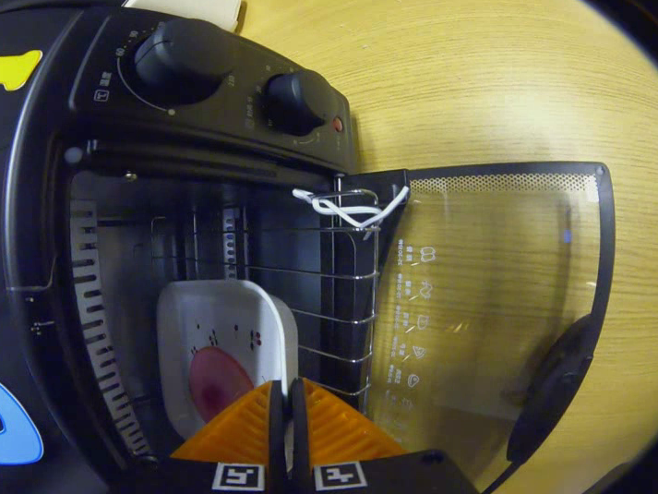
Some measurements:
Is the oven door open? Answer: Yes, the oven door is open.
Can you tell how far point (500, 211) is from the camera in inches? A rough figure will do. Answer: I'd say 6 inches.
Can you tell how far the white dish located at (223, 334) is from the camera in inches? A rough figure will do. Answer: 7 inches.
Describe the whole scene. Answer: A black toaster oven with two knobs sits on a light wooden surface, with its glass door open. Inside are a wire rack with a white tie on it and a white dish containing a pinkish-red object. An orange-fingered gripper with black-and-white square markers reaches in from the bottom of the view.
What's the difference between how far point (361, 358) is and how far the small black-and-white square marker located at (239, 475) is from the camera in inches? A rough figure will do. Answer: Point (361, 358) sits 4 inches further back.
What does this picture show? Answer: A gripper with orange fingers is at a white dish holding a pinkish-red object inside a small black toaster oven.
